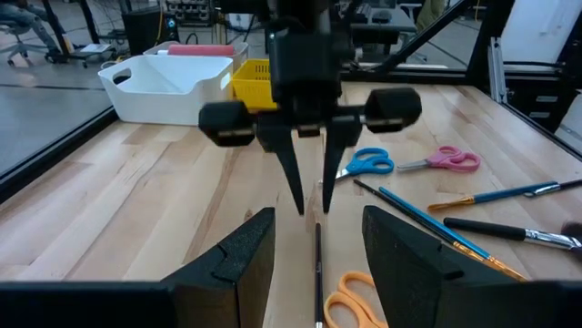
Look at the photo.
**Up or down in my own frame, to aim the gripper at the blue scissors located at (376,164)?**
Down.

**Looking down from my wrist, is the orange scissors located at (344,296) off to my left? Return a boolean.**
False

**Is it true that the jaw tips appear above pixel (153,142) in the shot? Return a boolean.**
False.

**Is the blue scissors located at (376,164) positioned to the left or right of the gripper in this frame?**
Right.

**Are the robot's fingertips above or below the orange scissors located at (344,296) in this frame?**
Above.

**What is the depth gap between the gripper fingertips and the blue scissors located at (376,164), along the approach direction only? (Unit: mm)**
284mm.

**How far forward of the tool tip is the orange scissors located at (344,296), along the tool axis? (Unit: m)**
0.088m.

